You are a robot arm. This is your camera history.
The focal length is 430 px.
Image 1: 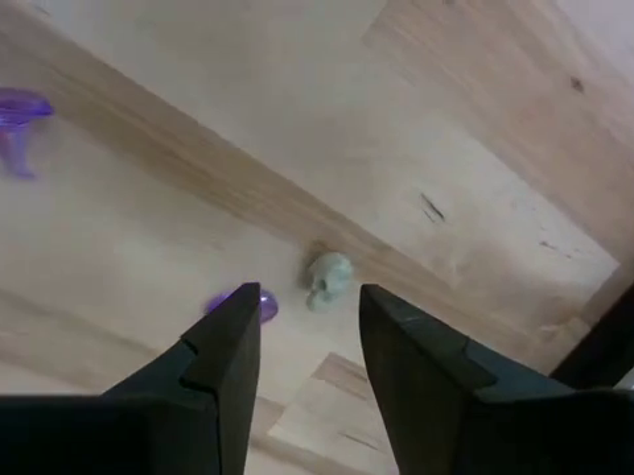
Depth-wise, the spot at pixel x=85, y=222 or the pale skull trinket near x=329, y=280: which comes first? the spot at pixel x=85, y=222
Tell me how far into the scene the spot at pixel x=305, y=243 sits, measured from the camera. 13.9 cm
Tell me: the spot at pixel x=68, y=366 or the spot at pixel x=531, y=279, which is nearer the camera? the spot at pixel x=68, y=366
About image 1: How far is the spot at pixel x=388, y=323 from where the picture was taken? 8.7 cm
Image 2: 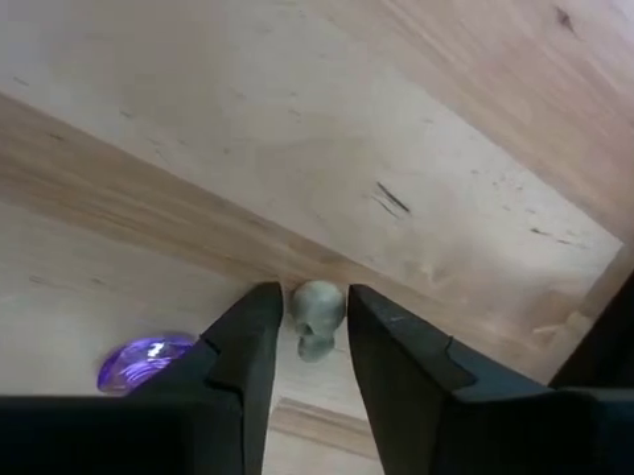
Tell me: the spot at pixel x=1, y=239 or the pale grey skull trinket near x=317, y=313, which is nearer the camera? the spot at pixel x=1, y=239
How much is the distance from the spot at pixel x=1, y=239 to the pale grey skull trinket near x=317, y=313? 7.1 cm
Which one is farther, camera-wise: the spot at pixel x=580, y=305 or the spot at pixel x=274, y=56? the spot at pixel x=580, y=305
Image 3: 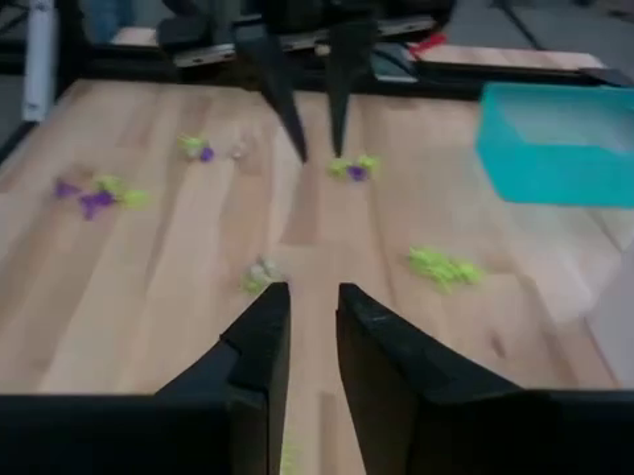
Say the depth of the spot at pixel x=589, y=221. 42.4 cm
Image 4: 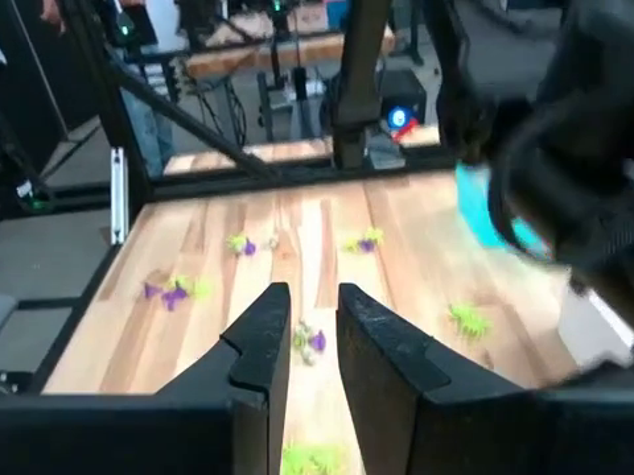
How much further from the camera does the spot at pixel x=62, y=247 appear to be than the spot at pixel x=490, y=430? 216.0 cm
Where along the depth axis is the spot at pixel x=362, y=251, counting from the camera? 56.2 cm
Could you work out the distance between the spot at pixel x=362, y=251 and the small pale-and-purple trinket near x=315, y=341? 15.8 cm
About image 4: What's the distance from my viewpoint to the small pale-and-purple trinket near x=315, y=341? 44.5 cm
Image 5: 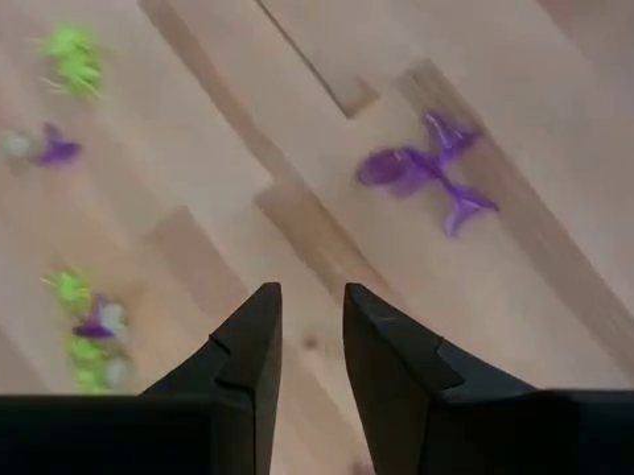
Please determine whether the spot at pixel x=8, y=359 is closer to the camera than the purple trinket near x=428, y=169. no
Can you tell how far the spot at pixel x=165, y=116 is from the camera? 20.3 cm
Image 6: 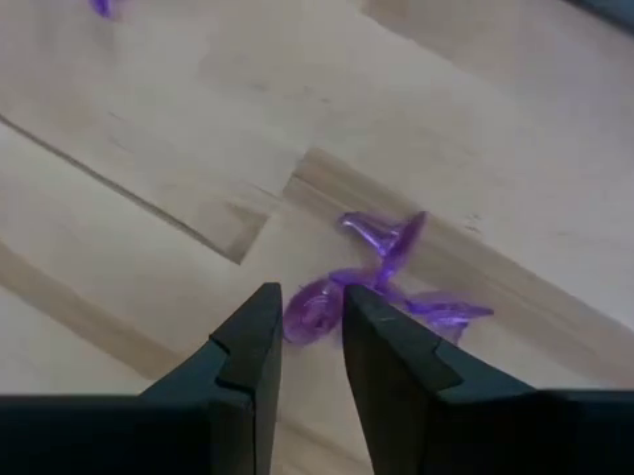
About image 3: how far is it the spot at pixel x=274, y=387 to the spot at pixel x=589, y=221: 44.6 cm
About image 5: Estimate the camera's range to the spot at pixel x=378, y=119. 19.2 cm
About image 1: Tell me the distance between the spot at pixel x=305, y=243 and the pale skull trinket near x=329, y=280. 1.6 cm
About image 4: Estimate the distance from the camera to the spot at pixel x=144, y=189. 70.4 cm
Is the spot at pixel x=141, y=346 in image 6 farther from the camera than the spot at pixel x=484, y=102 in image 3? no
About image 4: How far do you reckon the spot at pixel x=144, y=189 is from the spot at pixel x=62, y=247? 186.0 cm
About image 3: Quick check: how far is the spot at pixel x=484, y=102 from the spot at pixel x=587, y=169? 12.2 cm
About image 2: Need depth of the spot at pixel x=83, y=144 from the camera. 7.9 cm
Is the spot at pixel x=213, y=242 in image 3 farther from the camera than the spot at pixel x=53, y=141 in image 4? no
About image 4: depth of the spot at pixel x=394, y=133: 75.7 cm
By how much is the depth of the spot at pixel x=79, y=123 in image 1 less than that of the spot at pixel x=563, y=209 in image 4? 11.6 cm
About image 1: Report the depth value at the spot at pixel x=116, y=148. 11.4 cm
